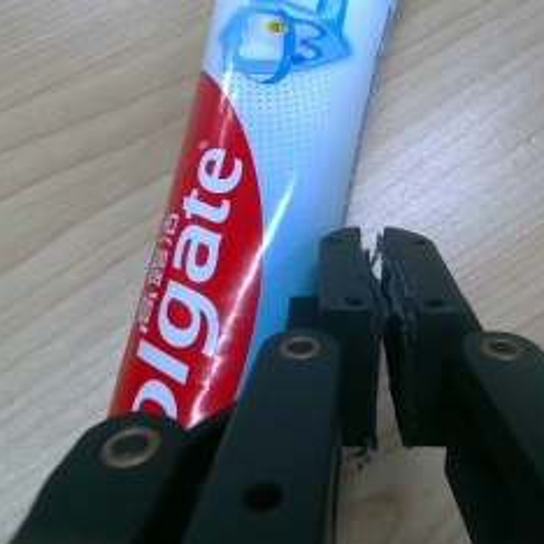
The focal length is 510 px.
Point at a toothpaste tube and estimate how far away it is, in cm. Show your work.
Position in the image: (294, 52)
Edge pixels: (173, 187), (333, 229)
Size in the image = √((333 - 173)² + (229 - 187)²) = 165 px
True size ≈ 3.7 cm
Distance from the camera = focal length · true size / size in the image = 510 · 3.7 / 165 = 11.4 cm
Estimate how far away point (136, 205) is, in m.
0.134
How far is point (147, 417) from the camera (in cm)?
6.4
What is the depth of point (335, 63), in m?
0.121
